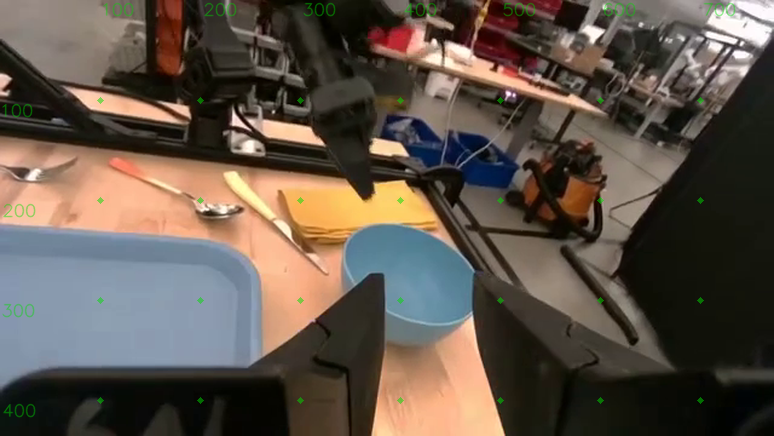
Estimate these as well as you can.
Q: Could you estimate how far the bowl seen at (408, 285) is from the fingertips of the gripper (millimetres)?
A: 349mm
